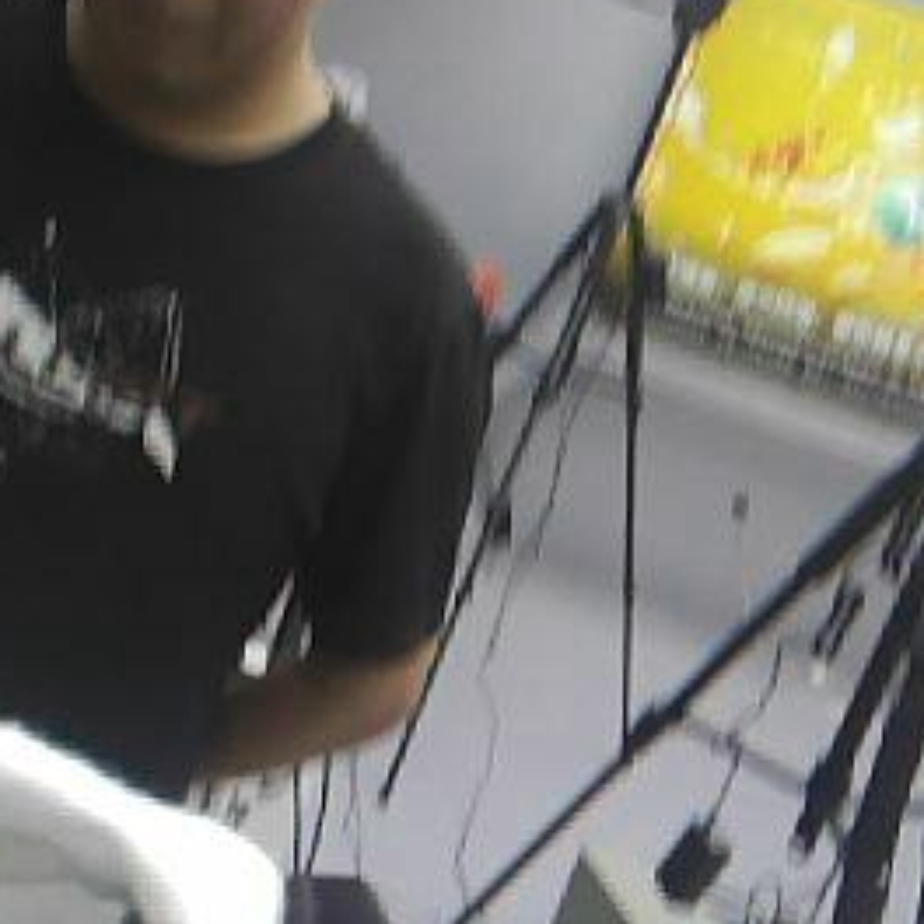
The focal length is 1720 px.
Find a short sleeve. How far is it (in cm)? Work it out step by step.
Pixel: (383, 561)
Edge pixels: (358, 654), (443, 279)
Apparent span = √((443 − 358)² + (654 − 279)²) = 385 px
Real span ≈ 22.1 cm
Distance from the camera = focal length × real span ÷ apparent span = 1720 × 22.1 ÷ 385 = 98.7 cm
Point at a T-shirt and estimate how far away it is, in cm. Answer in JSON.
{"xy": [117, 386], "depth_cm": 89.2}
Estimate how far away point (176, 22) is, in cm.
79.3
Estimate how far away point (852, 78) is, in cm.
514.5
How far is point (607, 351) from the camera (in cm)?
482.6
